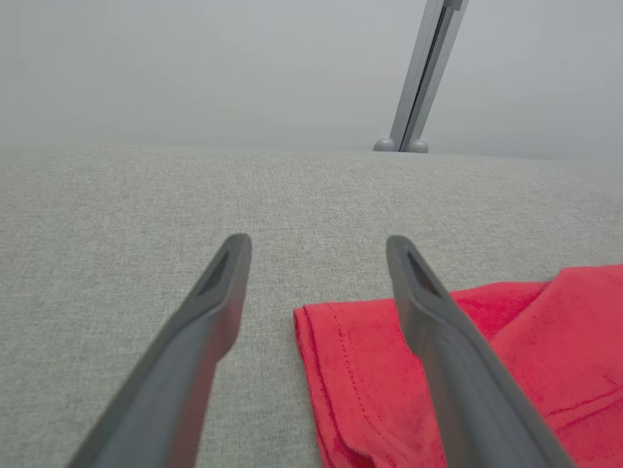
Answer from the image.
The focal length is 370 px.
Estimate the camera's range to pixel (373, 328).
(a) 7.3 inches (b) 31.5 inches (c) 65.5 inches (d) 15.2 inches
(a) 7.3 inches
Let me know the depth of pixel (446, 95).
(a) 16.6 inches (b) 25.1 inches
(b) 25.1 inches
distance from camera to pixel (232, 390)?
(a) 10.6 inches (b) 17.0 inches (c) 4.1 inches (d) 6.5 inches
(d) 6.5 inches
